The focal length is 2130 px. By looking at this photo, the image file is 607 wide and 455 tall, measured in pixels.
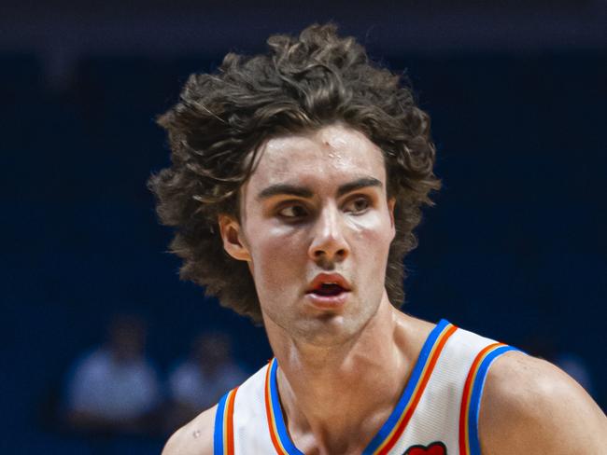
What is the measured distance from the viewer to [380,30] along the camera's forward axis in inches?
878

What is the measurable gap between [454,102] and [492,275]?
2.83 metres

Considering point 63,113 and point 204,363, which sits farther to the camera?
point 63,113

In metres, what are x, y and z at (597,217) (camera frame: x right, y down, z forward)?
(2.90, -0.10, 21.03)

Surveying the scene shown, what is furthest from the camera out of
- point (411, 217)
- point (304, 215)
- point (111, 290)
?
point (111, 290)

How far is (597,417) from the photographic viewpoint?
571 cm

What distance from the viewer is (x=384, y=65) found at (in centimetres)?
850

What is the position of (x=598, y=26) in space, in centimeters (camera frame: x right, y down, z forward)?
(304, -208, 2198)

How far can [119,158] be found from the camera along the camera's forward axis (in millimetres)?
21906

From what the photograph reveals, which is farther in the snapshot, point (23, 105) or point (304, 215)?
point (23, 105)

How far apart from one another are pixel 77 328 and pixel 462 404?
1319 cm

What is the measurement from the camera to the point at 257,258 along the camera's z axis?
632cm

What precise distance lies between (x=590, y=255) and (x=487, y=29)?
312 centimetres

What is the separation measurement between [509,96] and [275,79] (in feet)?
51.9

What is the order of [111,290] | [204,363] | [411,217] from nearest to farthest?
[411,217], [204,363], [111,290]

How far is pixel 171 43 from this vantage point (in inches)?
895

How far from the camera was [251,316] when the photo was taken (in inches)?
305

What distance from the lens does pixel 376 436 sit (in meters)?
6.41

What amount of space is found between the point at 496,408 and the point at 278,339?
96 centimetres

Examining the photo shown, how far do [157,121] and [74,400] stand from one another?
31.8ft

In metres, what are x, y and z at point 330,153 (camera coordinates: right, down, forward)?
(0.08, -0.21, 6.13)

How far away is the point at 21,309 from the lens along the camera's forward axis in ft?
63.6
